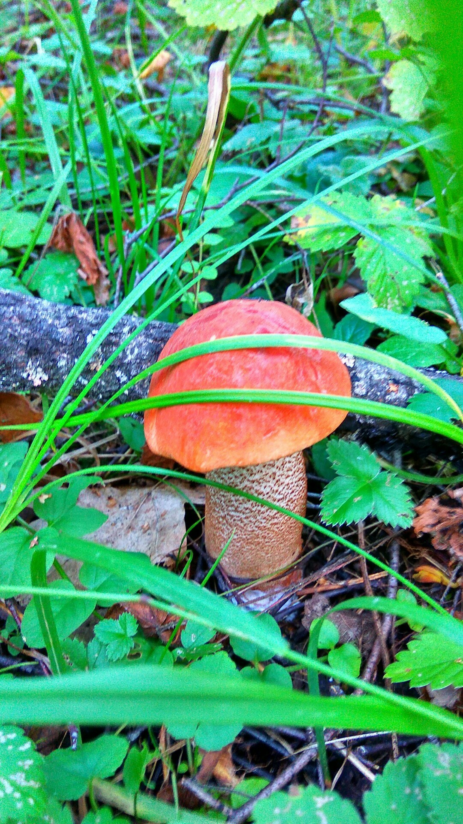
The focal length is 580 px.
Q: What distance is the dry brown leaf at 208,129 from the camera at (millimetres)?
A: Around 230 millimeters
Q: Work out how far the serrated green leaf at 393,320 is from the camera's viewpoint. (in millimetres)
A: Around 241 millimeters
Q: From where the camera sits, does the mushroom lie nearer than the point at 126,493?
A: Yep
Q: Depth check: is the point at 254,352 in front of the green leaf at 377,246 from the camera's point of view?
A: Yep
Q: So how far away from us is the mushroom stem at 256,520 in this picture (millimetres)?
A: Around 258 millimeters
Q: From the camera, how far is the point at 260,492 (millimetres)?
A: Around 250 millimeters
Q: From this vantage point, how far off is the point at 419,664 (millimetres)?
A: Around 196 millimeters
